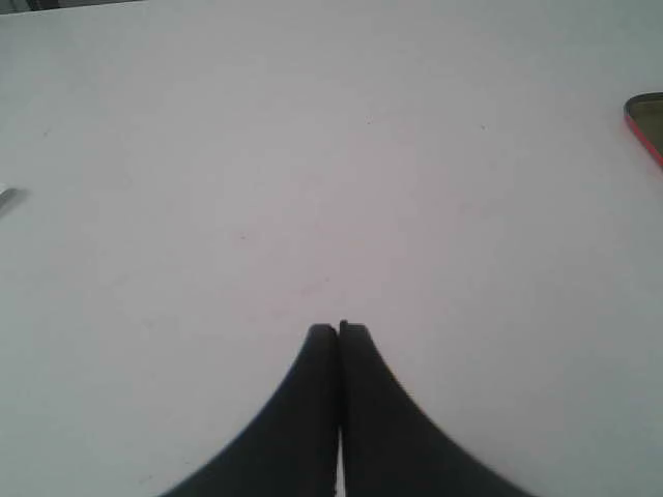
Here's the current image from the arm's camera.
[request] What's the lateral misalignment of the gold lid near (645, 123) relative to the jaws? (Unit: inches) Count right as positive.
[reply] +8.9
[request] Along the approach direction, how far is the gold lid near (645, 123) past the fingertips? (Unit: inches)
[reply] 10.7
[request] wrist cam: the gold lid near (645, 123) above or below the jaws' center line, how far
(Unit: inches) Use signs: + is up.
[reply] +0.4
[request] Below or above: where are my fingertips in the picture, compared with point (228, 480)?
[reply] above
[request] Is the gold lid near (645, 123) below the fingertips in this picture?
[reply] no
